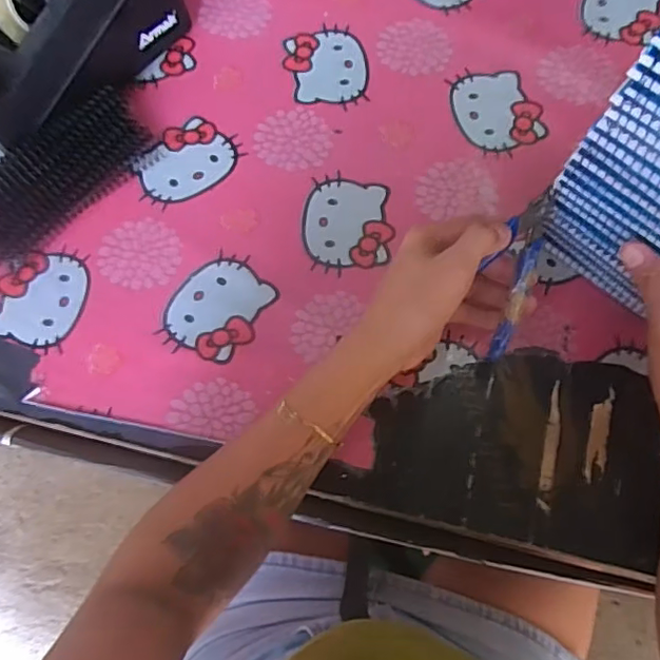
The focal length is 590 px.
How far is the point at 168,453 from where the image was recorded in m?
0.45

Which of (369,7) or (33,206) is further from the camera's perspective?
(369,7)

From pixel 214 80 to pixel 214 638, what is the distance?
513mm

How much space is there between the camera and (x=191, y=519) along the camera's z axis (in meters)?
0.36

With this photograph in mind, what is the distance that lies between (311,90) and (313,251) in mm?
160

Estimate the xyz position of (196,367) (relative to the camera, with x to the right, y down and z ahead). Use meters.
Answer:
(-0.102, 0.029, 0.461)

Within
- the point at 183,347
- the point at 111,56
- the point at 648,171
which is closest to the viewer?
the point at 648,171

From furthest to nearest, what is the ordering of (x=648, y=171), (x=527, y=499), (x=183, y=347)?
(x=183, y=347), (x=527, y=499), (x=648, y=171)

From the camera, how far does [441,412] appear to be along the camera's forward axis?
1.421 ft

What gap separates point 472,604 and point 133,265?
16.97 inches

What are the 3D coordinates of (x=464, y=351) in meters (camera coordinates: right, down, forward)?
(0.104, 0.017, 0.445)

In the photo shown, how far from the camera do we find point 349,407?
0.38 meters

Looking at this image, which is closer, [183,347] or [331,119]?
[183,347]

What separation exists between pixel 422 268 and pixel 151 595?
0.25m

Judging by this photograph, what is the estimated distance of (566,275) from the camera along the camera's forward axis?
46.2 cm

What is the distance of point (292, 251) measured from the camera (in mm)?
487

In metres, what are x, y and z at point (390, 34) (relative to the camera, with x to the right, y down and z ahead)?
(0.057, -0.272, 0.552)

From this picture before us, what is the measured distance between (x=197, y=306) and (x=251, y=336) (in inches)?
2.00

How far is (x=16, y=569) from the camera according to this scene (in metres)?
1.33

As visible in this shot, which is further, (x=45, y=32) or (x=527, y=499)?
(x=45, y=32)

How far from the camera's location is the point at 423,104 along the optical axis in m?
0.52

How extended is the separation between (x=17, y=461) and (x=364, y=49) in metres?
1.20

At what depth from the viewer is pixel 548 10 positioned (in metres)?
0.55
